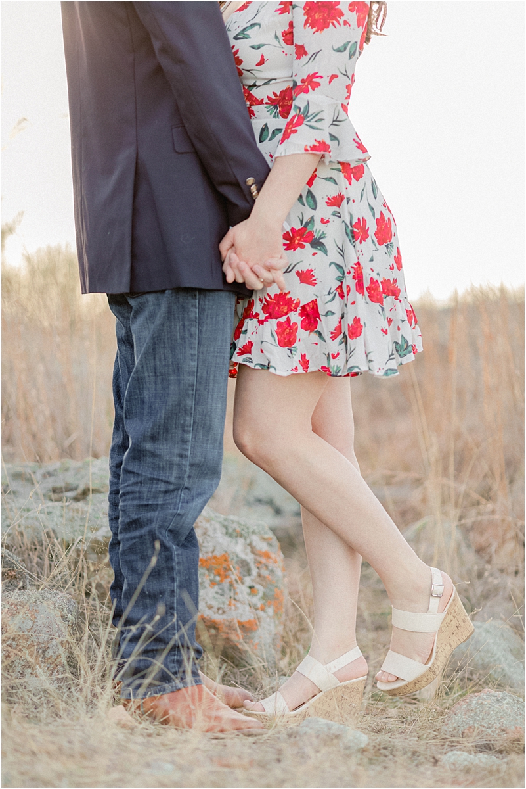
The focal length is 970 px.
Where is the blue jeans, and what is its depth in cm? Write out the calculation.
Pixel: (165, 474)
Opposite edges: (149, 695), (180, 288)
Apparent size = √((180 - 149)² + (695 - 288)²) = 408 px
True size ≈ 74.9 cm
Distance from the camera = focal length × true size / apparent size = 970 × 74.9 / 408 = 178.1 cm
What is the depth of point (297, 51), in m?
1.78
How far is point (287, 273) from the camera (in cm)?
184.4
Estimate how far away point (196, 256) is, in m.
1.74
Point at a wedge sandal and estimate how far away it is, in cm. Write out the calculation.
Pixel: (442, 644)
Opposite edges: (395, 695), (455, 589)
Apparent size = √((455 - 395)² + (695 - 589)²) = 122 px
True size ≈ 25.2 cm
Distance from the camera = focal length × true size / apparent size = 970 × 25.2 / 122 = 200.4 cm
